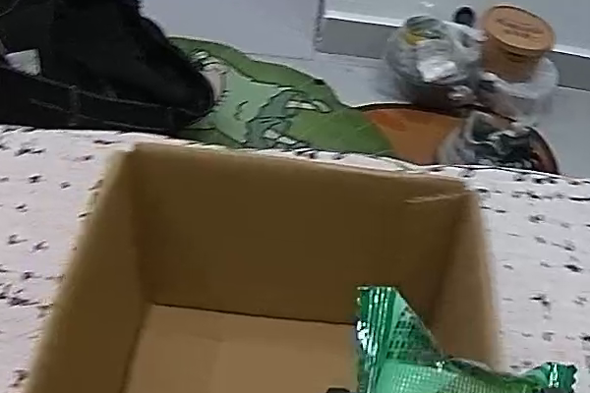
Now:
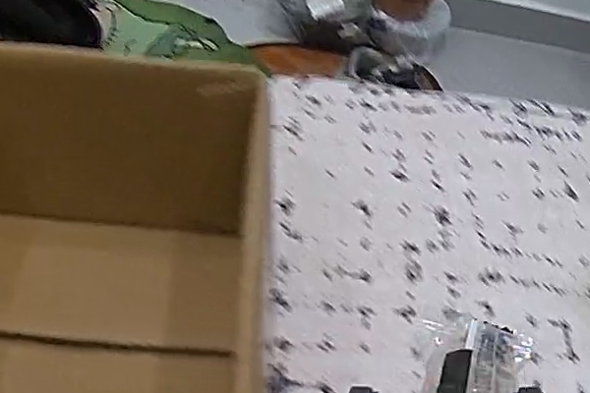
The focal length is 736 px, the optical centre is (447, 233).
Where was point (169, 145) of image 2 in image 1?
[372, 249]
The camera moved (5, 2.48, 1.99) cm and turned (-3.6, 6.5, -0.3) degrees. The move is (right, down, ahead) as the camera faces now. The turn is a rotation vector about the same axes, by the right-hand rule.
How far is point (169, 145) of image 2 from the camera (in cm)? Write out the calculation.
Same point in image 1: (372, 249)
Lens distortion: too large to triangulate
Estimated depth: about 30.0 cm
